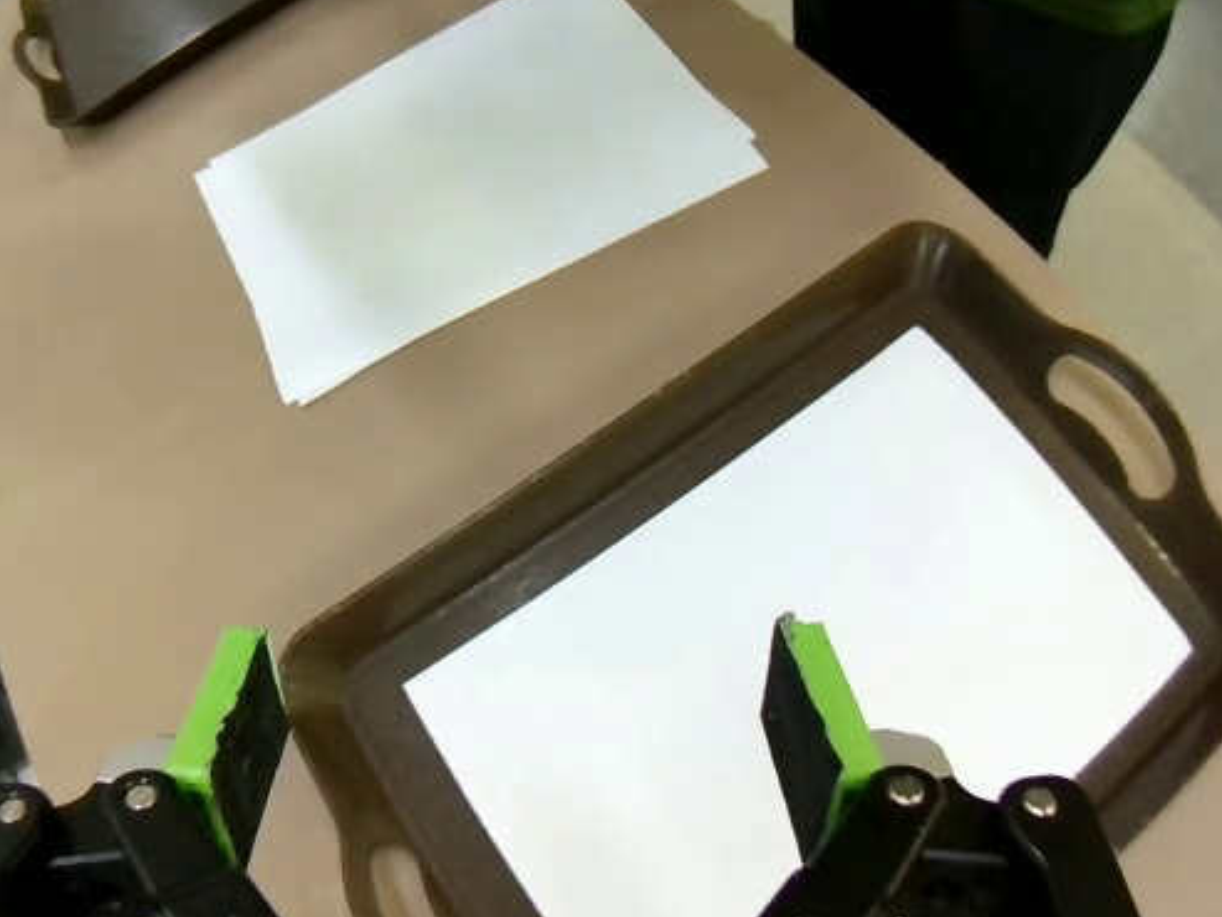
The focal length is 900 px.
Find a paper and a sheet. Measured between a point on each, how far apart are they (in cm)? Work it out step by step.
Paper: at (896, 519), depth ≈ 36.6 cm
Sheet: at (544, 130), depth ≈ 52.0 cm
Gap across the image ≈ 25.7 cm
Depth gap = 52.0 - 36.6 = 15.4 cm
Straight-line distance = sqrt(gap across the image^2 + depth gap^2) = sqrt(25.7^2 + 15.4^2) = 30.0 cm
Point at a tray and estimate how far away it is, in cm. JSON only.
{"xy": [382, 779], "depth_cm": 36.0}
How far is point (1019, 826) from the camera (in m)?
0.077
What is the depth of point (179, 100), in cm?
61.7
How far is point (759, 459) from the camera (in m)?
0.393
